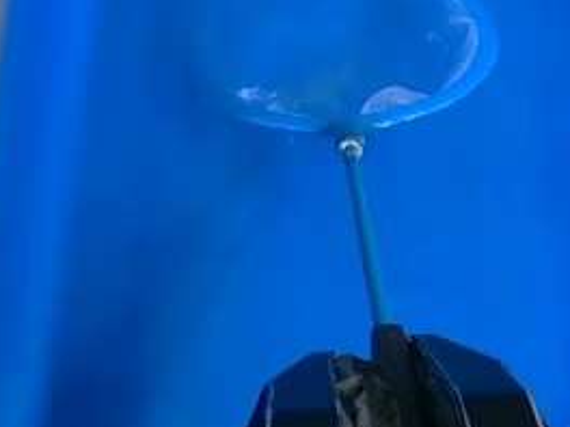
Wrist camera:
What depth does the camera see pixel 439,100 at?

18.9 cm

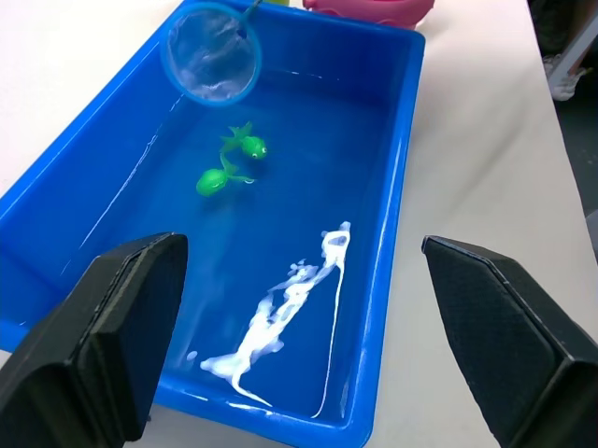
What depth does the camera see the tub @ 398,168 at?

19.7 cm

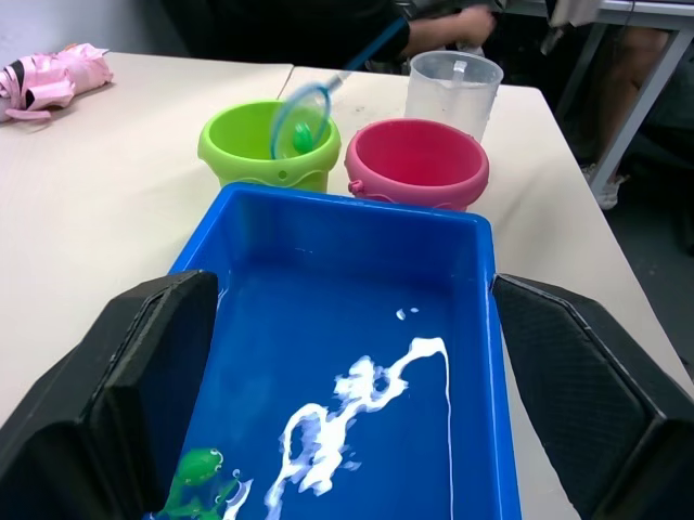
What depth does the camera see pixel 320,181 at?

31.5 cm

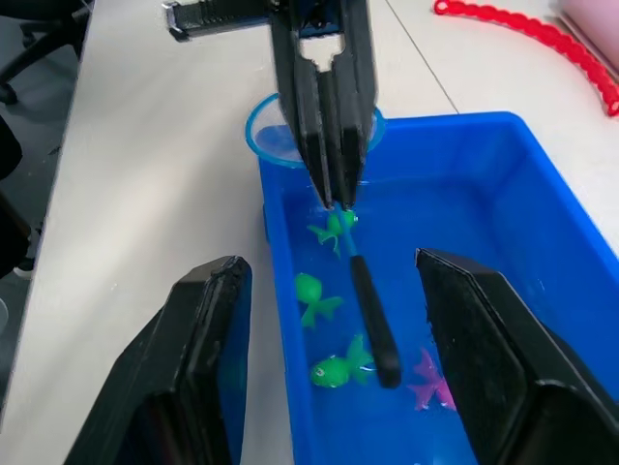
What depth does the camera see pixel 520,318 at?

6.4 cm

